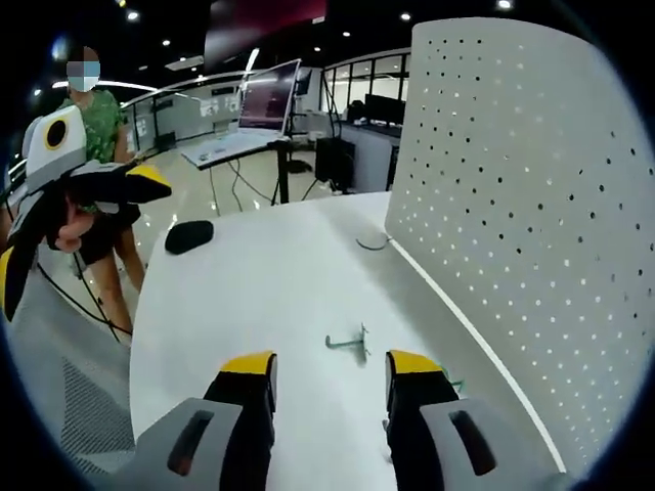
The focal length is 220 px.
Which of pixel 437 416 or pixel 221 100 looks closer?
pixel 437 416

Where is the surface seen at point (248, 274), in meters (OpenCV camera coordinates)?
(-0.117, 0.030, 0.289)

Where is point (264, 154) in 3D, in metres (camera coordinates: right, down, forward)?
(-1.304, -1.924, 3.784)

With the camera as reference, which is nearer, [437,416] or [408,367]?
[437,416]

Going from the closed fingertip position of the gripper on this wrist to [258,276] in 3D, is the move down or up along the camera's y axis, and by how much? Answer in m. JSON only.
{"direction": "up", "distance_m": 0.023}

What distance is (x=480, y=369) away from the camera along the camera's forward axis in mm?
183

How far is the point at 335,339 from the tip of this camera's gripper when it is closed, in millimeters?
103

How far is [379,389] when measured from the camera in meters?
0.18

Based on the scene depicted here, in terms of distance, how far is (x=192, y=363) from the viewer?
17.6 cm

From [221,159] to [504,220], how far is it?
54.3cm

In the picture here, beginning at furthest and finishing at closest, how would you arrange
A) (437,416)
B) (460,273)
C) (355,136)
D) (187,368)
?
1. (355,136)
2. (460,273)
3. (187,368)
4. (437,416)

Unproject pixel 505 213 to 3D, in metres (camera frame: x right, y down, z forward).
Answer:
(0.175, -0.040, 0.163)

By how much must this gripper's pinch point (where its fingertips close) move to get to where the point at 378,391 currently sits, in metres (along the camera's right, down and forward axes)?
(0.034, 0.079, 0.048)

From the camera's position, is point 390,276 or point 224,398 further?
point 390,276

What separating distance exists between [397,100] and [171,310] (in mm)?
3004

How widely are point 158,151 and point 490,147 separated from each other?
21.953 ft

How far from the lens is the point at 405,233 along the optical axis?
1.067 ft

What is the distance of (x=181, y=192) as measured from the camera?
2.55 meters

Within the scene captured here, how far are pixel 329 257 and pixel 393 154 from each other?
76.40 inches

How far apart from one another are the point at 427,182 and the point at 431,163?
2.8 centimetres

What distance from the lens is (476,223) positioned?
0.20 metres

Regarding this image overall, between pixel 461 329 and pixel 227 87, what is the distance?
263.80 inches

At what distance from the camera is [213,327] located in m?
0.22

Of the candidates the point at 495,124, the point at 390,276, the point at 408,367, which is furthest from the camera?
the point at 390,276

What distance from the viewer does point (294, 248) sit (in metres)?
0.34

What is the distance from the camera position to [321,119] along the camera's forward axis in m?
3.97

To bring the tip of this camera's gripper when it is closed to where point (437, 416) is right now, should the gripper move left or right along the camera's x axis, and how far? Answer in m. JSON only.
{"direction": "right", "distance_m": 0.023}
